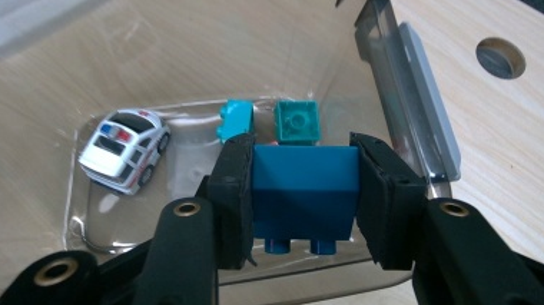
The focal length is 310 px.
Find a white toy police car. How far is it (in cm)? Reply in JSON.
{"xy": [126, 146], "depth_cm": 21.0}
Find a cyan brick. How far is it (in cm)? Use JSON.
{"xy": [234, 118], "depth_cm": 22.9}
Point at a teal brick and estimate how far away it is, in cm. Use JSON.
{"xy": [298, 122], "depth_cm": 24.6}
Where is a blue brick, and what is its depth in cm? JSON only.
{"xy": [302, 186], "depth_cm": 9.0}
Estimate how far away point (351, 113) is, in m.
0.193
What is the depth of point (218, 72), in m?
0.283
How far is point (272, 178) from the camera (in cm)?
9.1
